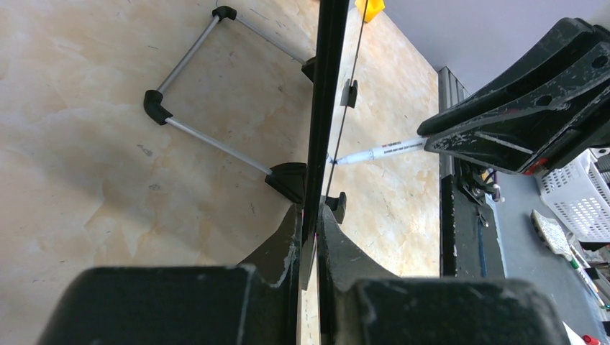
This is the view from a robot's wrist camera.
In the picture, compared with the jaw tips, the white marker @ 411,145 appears higher.
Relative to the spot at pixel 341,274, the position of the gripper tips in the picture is higher.
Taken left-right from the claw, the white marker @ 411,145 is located 80 mm right.
